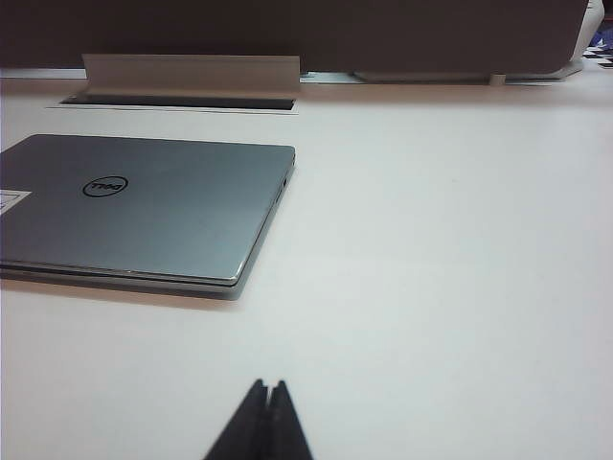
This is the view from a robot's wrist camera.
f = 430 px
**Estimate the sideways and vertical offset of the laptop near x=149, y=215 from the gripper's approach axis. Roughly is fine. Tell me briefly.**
Move the gripper 13 centimetres left and 10 centimetres down.

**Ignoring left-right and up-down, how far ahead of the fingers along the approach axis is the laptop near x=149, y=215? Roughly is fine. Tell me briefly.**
Roughly 26 centimetres.

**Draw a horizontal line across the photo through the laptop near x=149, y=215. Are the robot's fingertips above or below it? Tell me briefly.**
In the photo, the robot's fingertips are below the laptop near x=149, y=215.

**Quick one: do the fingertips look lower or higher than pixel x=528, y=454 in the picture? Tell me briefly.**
In the picture, the fingertips appear higher than pixel x=528, y=454.

